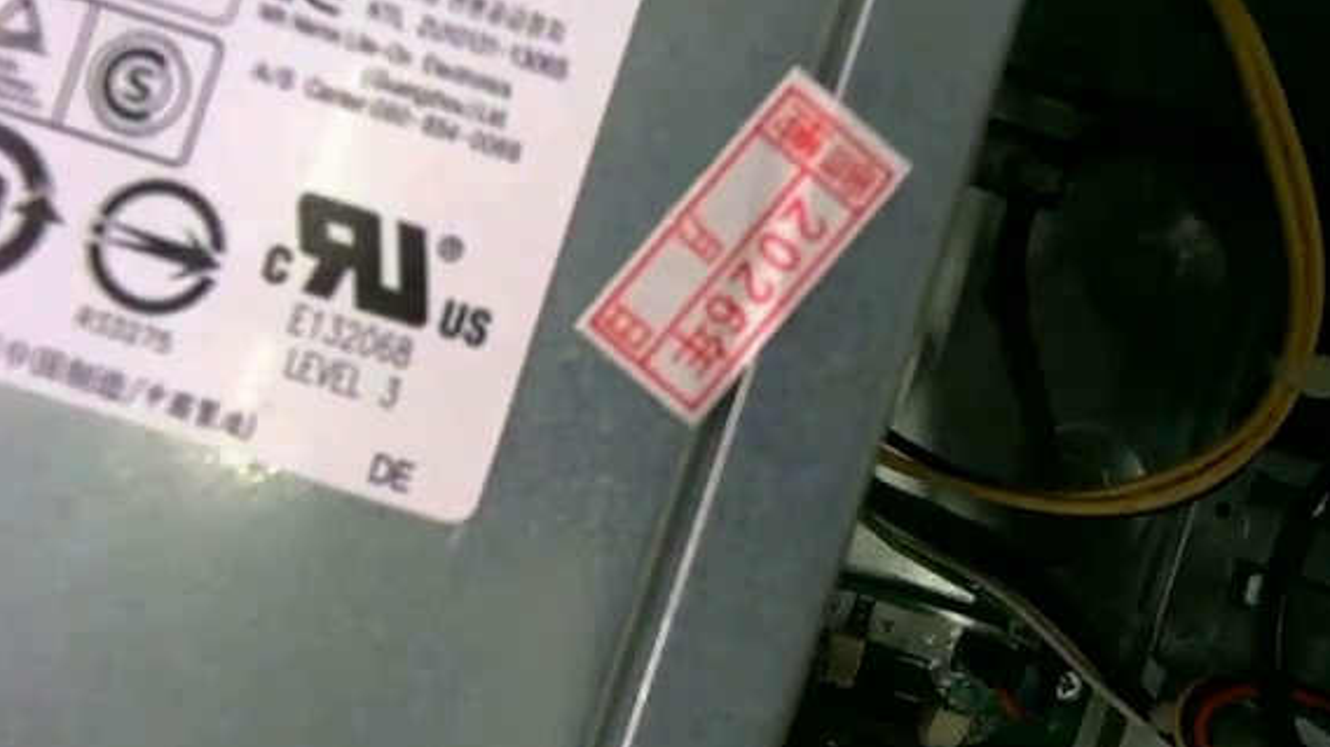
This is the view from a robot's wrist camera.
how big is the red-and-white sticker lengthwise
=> 1.5 cm
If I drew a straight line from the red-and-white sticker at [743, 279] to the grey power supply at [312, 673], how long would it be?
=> 2.6 cm
